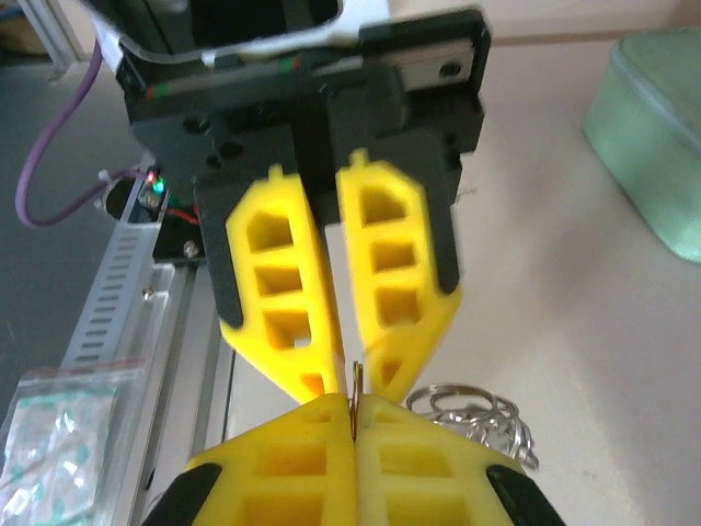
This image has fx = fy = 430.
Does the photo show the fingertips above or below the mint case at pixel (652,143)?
below

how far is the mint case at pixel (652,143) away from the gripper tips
approximately 39.3 cm

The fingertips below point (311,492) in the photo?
no

